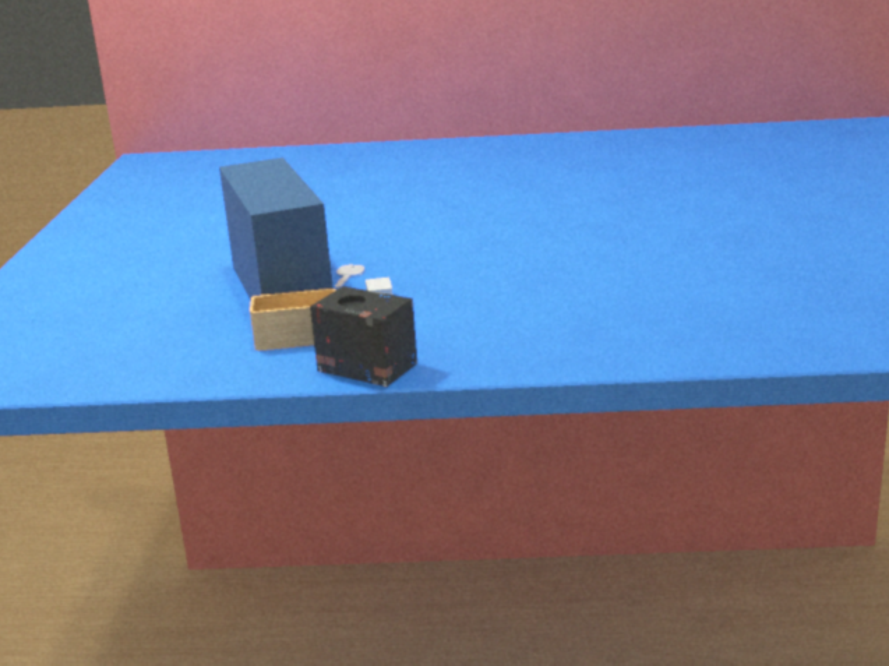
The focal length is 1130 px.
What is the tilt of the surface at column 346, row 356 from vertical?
0 deg
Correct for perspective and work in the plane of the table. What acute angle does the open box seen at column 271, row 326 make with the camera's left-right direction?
6 deg
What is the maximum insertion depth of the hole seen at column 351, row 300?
0.006 m
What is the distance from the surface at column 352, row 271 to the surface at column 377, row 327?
0.274 m
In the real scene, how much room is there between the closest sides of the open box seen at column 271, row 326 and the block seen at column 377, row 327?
0.019 m
